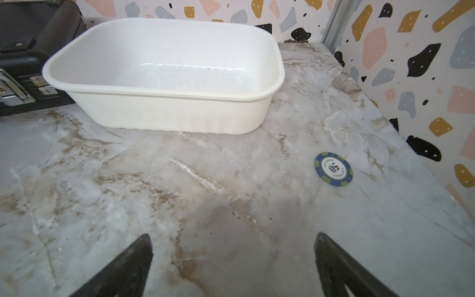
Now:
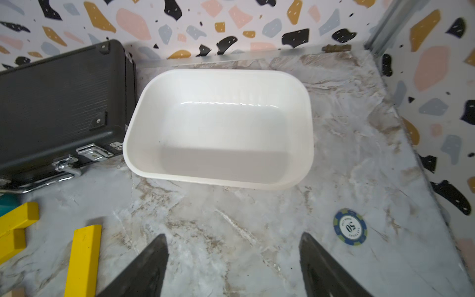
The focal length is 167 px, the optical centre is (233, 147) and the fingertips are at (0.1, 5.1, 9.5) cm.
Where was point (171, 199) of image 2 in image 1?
[109, 151]
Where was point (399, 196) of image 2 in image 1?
[375, 140]
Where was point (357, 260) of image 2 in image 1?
[349, 202]
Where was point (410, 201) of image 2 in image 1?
[386, 144]
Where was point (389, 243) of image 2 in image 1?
[378, 182]
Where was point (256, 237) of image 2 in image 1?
[223, 187]
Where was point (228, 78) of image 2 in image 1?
[194, 29]
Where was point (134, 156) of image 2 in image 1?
[59, 75]
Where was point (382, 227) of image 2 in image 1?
[366, 167]
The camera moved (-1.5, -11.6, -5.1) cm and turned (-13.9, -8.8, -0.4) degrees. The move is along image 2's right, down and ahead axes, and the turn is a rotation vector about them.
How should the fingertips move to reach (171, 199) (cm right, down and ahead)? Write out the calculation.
Same point in image 1: (109, 151)
Lens distortion: small
Corrected for the turn = (109, 151) rotated by (13.9, 8.8, 0.4) degrees = (143, 111)
Disparity in y = 111 − 199 = -88 px
Pixels from centre = 111 − 147 = -36 px
Depth = (focal length × move down − pixels from centre × move ahead) ÷ disparity = (167 × (-11.6) − (-36) × (-5.1)) ÷ (-88) = (-1937.2 − 183.6) ÷ (-88) = -2120.8 ÷ (-88) = 24.1 cm
Right of the camera ≈ -9.0 cm
Down from the camera ≈ 7.0 cm
Offset = (right, down, depth) − fingertips = (-9.0, 7.0, 24.1) − (0.1, 5.1, 9.5) = (-9.1, 1.9, 14.6) cm
If I closed now, would that point be between the fingertips? no
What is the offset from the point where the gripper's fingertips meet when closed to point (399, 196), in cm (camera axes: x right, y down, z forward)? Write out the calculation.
Same point in image 1: (375, 140)
Lens distortion: small
Corrected for the turn = (375, 140) rotated by (13.9, 8.8, 0.4) degrees = (435, 95)
Disparity in y = 95 − 196 = -101 px
Pixels from centre = 95 − 147 = -52 px
Depth = (focal length × move down − pixels from centre × move ahead) ÷ disparity = (167 × (-11.6) − (-52) × (-5.1)) ÷ (-101) = (-1937.2 − 265.2) ÷ (-101) = -2202.4 ÷ (-101) = 21.8 cm
Right of the camera ≈ 21.8 cm
Down from the camera ≈ 6.0 cm
Offset = (right, down, depth) − fingertips = (21.8, 6.0, 21.8) − (0.1, 5.1, 9.5) = (21.7, 0.9, 12.3) cm
If I closed now, would that point be between the fingertips? no
